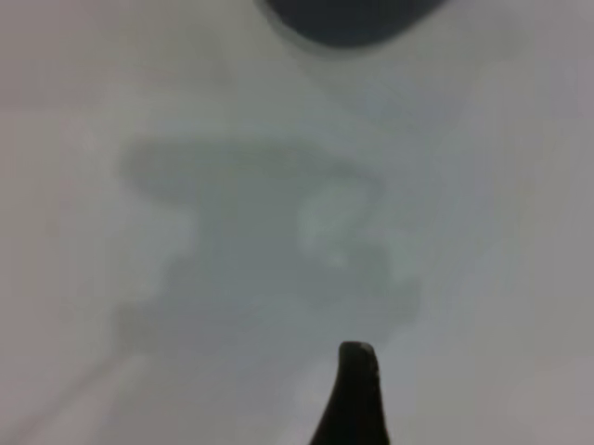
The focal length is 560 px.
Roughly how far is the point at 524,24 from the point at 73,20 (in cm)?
24.3

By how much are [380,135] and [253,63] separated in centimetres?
7.8

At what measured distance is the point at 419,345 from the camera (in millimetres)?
329

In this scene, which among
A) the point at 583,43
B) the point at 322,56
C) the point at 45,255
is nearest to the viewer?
the point at 45,255

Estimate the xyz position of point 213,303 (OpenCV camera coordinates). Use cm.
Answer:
(-4.0, 3.9, 28.9)

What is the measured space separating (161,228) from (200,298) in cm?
4.1

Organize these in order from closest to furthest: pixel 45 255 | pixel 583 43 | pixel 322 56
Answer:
pixel 45 255, pixel 322 56, pixel 583 43

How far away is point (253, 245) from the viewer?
0.961 feet

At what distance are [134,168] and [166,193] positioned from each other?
0.76 inches

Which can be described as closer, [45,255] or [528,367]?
[45,255]

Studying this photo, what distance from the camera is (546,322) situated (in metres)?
0.354

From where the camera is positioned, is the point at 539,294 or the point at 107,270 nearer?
the point at 107,270

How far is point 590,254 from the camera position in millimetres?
359

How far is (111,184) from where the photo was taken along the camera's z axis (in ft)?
0.884

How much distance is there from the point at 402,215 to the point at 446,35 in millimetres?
102

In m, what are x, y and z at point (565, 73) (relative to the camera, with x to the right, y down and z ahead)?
(0.163, -0.092, 0.339)

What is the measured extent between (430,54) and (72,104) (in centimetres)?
18.7

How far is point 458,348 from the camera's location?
33.7cm

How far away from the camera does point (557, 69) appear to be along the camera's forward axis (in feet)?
1.105

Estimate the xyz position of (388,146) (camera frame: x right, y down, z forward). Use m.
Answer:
(0.053, -0.044, 0.310)

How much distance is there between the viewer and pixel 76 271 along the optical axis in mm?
268

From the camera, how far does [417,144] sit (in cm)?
31.5

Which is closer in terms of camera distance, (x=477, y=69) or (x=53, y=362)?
(x=53, y=362)
